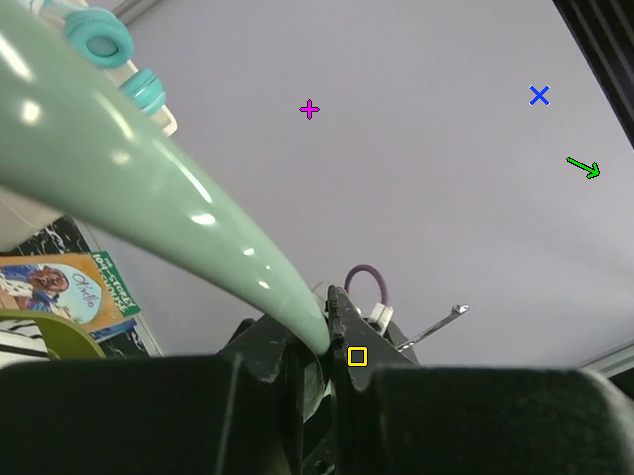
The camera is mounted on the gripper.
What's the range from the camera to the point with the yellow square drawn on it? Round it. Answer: Roughly 8 centimeters
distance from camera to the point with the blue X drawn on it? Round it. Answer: Roughly 71 centimeters
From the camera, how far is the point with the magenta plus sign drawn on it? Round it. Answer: Roughly 79 centimeters
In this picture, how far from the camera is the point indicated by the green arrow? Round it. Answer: Roughly 71 centimeters
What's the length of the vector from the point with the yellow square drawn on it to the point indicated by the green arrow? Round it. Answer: Roughly 81 centimeters
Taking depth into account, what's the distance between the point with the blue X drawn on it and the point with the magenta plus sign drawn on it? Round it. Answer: Roughly 42 centimeters
